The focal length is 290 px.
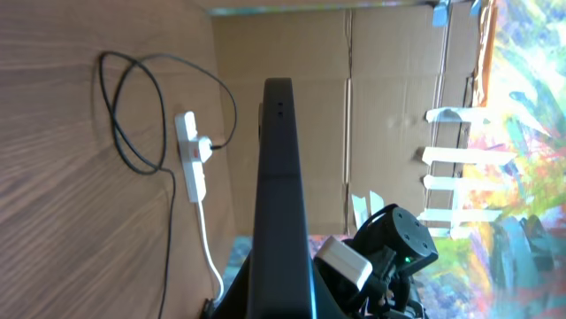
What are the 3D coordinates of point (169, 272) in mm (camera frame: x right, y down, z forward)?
(-220, 216, 549)

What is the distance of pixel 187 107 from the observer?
26.71 inches

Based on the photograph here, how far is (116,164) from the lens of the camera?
404mm

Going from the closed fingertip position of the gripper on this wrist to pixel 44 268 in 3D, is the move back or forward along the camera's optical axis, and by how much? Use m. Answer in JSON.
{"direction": "forward", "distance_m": 0.188}

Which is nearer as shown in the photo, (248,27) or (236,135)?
(248,27)

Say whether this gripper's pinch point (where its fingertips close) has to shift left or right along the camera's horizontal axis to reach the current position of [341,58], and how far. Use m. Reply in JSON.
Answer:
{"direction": "right", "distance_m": 0.192}

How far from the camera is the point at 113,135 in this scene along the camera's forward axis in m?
0.402

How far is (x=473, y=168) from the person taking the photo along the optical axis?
1045 mm

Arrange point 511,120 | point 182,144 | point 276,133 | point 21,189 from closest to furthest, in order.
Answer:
point 276,133 → point 21,189 → point 182,144 → point 511,120

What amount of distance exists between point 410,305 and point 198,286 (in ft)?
1.724

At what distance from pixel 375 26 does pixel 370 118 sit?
29.5 centimetres

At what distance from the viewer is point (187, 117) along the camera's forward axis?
24.34 inches

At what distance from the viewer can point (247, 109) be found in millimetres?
1007

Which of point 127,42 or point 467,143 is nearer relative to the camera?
point 127,42

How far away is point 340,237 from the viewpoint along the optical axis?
1.151 meters

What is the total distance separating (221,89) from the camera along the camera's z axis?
38.55 inches

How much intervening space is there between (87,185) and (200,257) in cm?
43.1

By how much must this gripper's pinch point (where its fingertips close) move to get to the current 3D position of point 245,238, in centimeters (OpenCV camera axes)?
(-15.4, 28.4, 106.8)

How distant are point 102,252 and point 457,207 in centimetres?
116.1

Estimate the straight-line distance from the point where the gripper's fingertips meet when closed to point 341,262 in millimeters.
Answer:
149

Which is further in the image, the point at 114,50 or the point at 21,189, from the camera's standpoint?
the point at 114,50

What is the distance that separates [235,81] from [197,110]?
0.891ft

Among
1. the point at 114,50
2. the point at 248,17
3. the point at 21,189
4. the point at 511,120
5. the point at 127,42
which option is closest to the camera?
the point at 21,189

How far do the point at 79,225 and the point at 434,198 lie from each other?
1.111 m

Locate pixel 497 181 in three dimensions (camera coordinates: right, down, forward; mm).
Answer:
(794, 79, 1057)

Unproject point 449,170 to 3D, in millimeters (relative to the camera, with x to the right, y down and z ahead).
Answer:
(610, 39, 1050)

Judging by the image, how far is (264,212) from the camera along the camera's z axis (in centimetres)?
7.8
